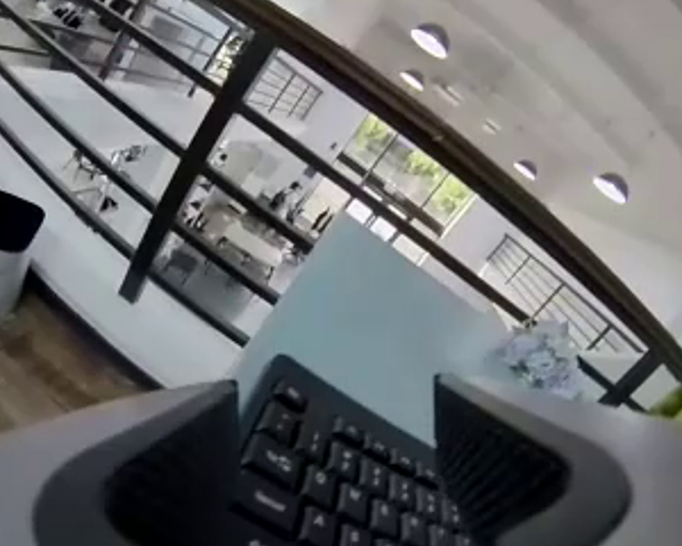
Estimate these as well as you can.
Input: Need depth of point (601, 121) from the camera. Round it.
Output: Roughly 350 cm.
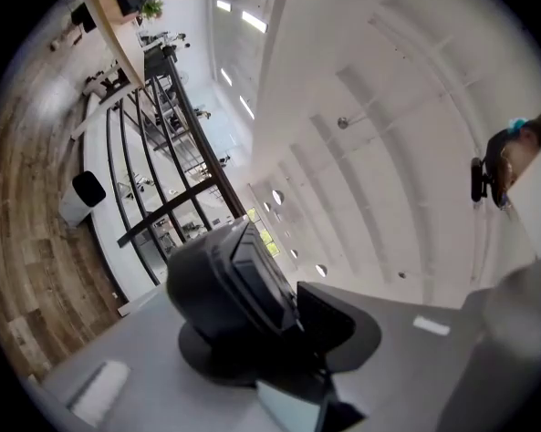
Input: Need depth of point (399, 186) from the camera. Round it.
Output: Roughly 171 cm.
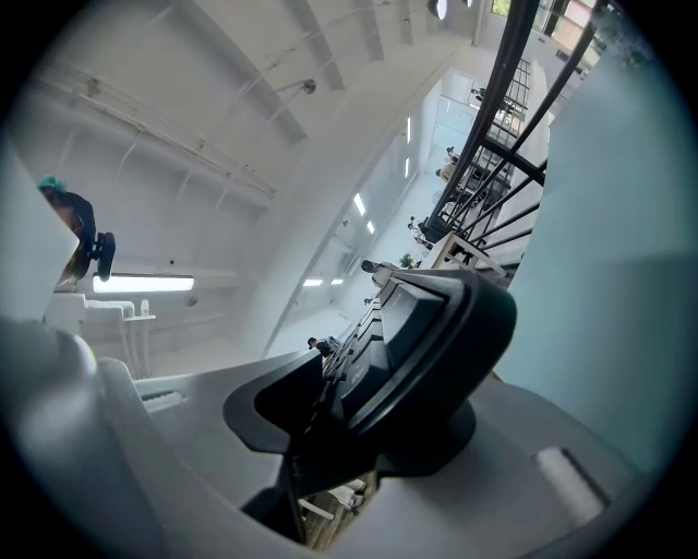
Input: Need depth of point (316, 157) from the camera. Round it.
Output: Roughly 238 cm.
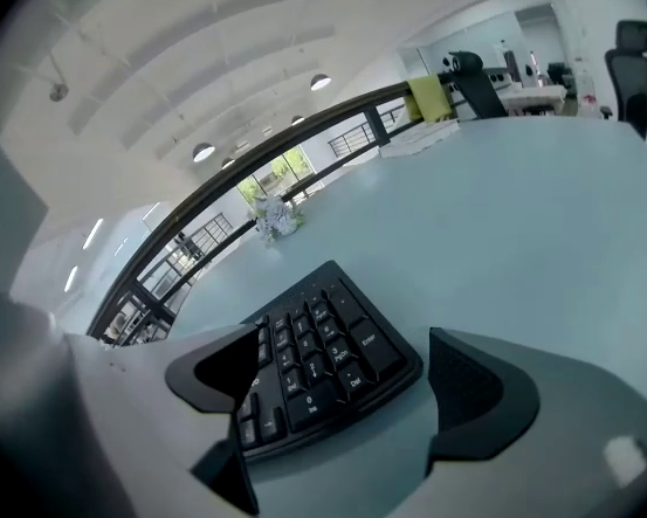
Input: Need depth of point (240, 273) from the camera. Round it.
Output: Roughly 39 cm.
